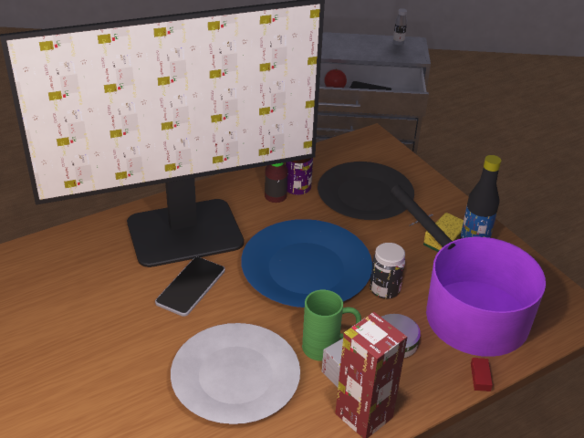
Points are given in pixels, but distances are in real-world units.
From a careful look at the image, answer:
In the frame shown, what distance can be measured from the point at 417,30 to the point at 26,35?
3044 millimetres

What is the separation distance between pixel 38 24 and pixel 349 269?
312.3 centimetres

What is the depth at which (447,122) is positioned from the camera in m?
3.62

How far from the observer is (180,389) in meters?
1.37

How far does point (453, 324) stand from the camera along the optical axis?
4.739 ft

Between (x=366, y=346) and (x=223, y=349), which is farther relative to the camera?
(x=223, y=349)

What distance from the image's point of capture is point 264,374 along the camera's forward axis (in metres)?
1.41

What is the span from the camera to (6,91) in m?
3.70

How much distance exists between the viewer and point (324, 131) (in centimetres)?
308.6

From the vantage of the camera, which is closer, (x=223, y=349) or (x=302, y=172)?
(x=223, y=349)

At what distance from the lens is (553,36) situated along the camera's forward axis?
408.6 cm

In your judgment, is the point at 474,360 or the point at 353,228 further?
the point at 353,228

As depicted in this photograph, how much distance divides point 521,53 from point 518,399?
2.26m

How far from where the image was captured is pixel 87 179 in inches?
60.37

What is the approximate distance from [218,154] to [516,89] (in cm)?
261.8

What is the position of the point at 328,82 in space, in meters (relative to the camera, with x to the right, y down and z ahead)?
(0.131, -0.485, 2.891)

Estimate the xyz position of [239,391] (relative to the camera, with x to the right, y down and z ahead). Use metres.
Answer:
(-0.089, 0.293, 1.378)
